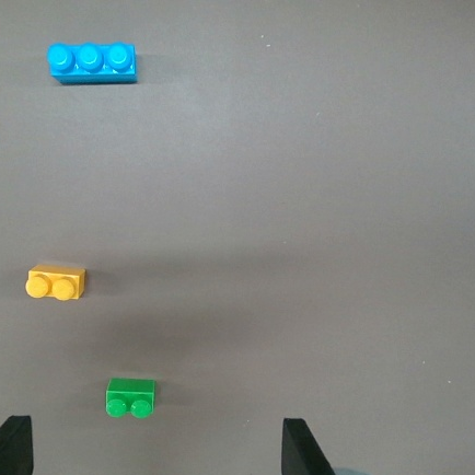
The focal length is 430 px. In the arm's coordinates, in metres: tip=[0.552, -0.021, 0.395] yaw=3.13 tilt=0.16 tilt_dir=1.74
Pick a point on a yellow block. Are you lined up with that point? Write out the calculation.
Yellow block: pixel (62, 284)
Where the gripper would land: (169, 241)
Offset right in the image ~ -0.130 m
Offset up in the image ~ -0.042 m
Image right, in the arm's axes = (cos(yaw), sin(yaw)) = (cos(3.13), sin(3.13)) = (-1.000, 0.012)
Image up, in the arm's axes = (-sin(yaw), cos(yaw)) = (-0.012, -1.000)
Move = offset right * image right + offset up * image up = -0.130 * (-1.000, 0.012) + (-0.042) * (-0.012, -1.000) = (0.131, 0.040) m
New position = tip + move = (0.552, -0.021) + (0.131, 0.040) = (0.683, 0.019) m
Length of the move = sqrt(0.131**2 + 0.040**2) = 0.137 m
Lined up (within 0.02 m)? 0.137 >= 0.02, so no
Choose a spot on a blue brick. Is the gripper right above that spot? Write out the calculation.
Blue brick: pixel (87, 62)
Where the gripper would land: (169, 241)
Offset right in the image ~ -0.083 m
Offset up in the image ~ 0.207 m
Image right, in the arm's axes = (cos(yaw), sin(yaw)) = (cos(3.13), sin(3.13)) = (-1.000, 0.012)
Image up, in the arm's axes = (-sin(yaw), cos(yaw)) = (-0.012, -1.000)
Move = offset right * image right + offset up * image up = -0.083 * (-1.000, 0.012) + 0.207 * (-0.012, -1.000) = (0.081, -0.208) m
New position = tip + move = (0.552, -0.021) + (0.081, -0.208) = (0.633, -0.229) m
Length of the move = sqrt(0.081**2 + (-0.208)**2) = 0.223 m
Lined up (within 0.02 m)? 0.223 >= 0.02, so no
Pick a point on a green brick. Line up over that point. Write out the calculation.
Green brick: pixel (128, 394)
Where the gripper would land: (169, 241)
Offset right in the image ~ -0.059 m
Offset up in the image ~ -0.198 m
Image right, in the arm's axes = (cos(yaw), sin(yaw)) = (cos(3.13), sin(3.13)) = (-1.000, 0.012)
Image up, in the arm's axes = (-sin(yaw), cos(yaw)) = (-0.012, -1.000)
Move = offset right * image right + offset up * image up = -0.059 * (-1.000, 0.012) + (-0.198) * (-0.012, -1.000) = (0.061, 0.197) m
New position = tip + move = (0.552, -0.021) + (0.061, 0.197) = (0.613, 0.176) m
Length of the move = sqrt(0.061**2 + 0.197**2) = 0.206 m
Lined up before moving (within 0.02 m)? 0.206 >= 0.02, so no
